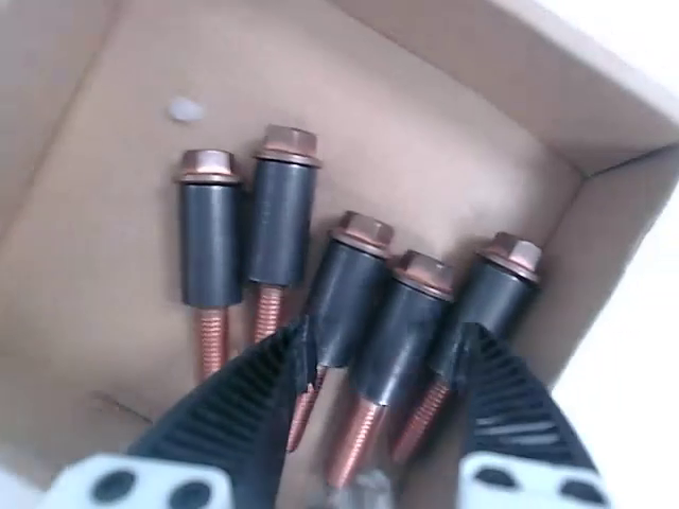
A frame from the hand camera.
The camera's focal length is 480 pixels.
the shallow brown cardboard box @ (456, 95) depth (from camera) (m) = 0.166
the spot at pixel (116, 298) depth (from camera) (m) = 0.167
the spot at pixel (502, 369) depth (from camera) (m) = 0.109
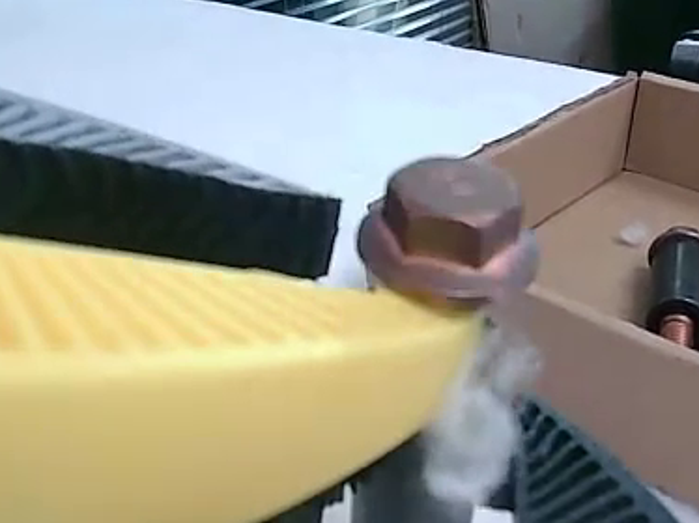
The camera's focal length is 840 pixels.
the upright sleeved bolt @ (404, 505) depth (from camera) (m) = 0.121
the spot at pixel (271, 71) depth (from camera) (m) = 0.525
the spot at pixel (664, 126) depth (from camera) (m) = 0.336
